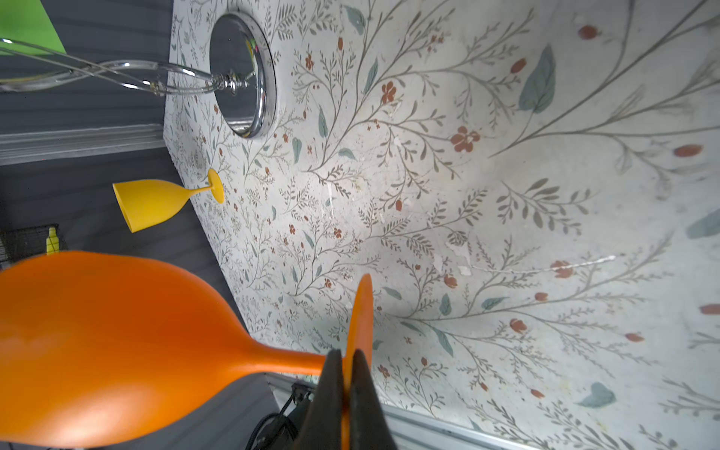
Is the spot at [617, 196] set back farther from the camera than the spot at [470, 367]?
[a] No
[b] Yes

[a]

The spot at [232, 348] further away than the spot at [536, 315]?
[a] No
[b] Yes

[a]

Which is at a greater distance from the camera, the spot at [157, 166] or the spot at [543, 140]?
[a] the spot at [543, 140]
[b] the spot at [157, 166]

[b]

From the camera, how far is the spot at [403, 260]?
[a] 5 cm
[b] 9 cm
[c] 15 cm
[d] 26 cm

[d]

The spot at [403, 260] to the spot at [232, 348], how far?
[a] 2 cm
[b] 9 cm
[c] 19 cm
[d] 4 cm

[c]

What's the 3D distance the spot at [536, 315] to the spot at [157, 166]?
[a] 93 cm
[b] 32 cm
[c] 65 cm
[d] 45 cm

[a]

